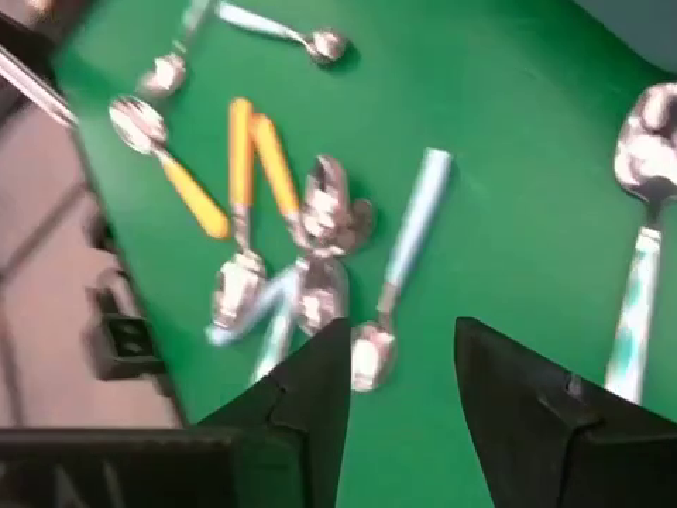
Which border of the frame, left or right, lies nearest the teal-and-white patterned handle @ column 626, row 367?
right
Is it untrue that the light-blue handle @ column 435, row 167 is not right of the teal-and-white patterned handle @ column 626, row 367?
no
